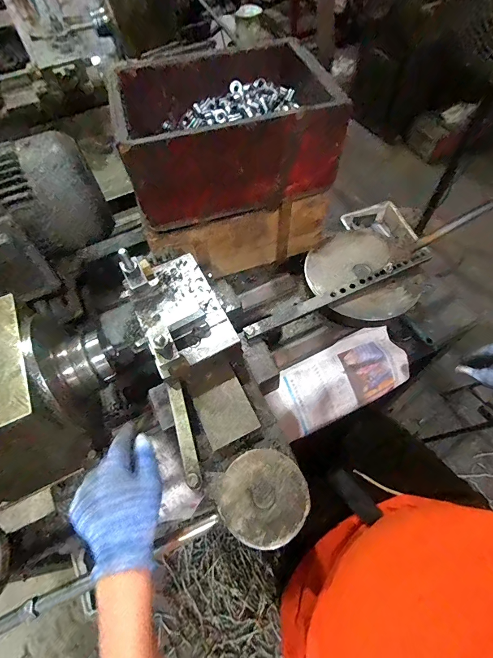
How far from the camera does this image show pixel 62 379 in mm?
380

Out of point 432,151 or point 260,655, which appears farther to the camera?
point 432,151

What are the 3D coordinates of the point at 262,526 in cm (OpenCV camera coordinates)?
(1.7, 21.5, 36.5)

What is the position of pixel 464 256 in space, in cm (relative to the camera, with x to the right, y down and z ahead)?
(106.5, -35.4, 163.4)

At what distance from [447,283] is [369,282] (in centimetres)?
129.8

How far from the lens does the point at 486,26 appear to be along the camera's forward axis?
1423 millimetres

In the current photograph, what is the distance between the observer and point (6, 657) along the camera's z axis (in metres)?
1.00

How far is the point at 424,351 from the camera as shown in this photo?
0.63 m

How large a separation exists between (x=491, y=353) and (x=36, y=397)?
0.58m

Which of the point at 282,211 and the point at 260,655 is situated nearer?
the point at 282,211

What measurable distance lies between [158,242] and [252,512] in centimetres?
46.0

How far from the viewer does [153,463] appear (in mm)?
351

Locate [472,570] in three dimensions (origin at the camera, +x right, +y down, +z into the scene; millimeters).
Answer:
(154, 165, 228)

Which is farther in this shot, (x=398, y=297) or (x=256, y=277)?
(x=256, y=277)

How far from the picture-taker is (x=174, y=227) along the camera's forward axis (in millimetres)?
585

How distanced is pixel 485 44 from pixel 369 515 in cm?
209.0

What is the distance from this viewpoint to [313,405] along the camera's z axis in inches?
22.57

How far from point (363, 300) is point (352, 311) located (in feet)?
0.10

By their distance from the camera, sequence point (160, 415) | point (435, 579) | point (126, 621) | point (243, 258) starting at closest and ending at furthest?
point (435, 579) < point (126, 621) < point (160, 415) < point (243, 258)

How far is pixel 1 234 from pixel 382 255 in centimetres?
60.2

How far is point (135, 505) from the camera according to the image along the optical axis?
12.15 inches

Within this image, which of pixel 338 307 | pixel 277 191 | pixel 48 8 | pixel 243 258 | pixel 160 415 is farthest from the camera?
pixel 48 8

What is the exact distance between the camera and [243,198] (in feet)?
1.93
